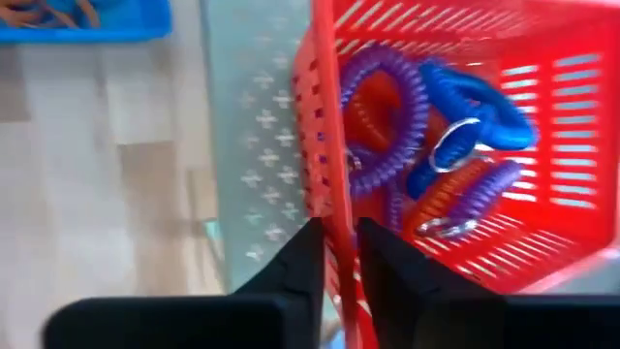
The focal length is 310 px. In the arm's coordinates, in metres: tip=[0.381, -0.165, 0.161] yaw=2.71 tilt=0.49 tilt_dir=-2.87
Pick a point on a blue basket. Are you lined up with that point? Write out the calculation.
Blue basket: at (137, 20)
Going straight down, the gripper lands at: (254, 186)
Gap right in the picture ≈ -0.083 m
Gap up in the picture ≈ 0.119 m
Picture right, in the arm's axes = (cos(yaw), sin(yaw)) = (cos(2.71), sin(2.71)) = (-0.908, 0.418)
Picture up, in the arm's axes = (-sin(yaw), cos(yaw)) = (-0.418, -0.908)
Move = gap right · picture right + gap up · picture up = -0.083 · (-0.908, 0.418) + 0.119 · (-0.418, -0.908) = (0.026, -0.143) m
Goal = tip + move = (0.381, -0.165) + (0.026, -0.143) = (0.407, -0.308) m
Length of the move = √(0.026² + (-0.143)²) = 0.145 m
Lined up (within 0.02 m)? 0.145 ≥ 0.02, so no
